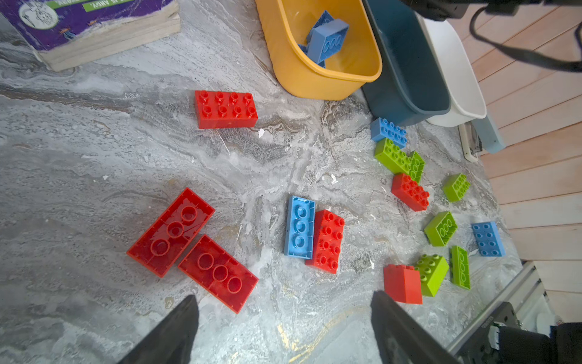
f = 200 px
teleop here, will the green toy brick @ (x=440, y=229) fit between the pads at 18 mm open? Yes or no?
no
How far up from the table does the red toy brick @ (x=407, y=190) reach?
24 mm
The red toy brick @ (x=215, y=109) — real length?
62 mm
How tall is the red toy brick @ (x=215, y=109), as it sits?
24 mm
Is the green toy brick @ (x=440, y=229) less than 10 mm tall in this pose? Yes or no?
no
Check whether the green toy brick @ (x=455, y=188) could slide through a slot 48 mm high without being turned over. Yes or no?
yes
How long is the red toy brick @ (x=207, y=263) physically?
64 mm
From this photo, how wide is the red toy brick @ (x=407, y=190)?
35 mm
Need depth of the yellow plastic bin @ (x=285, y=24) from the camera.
228 mm
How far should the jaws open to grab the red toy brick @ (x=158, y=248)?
31 mm
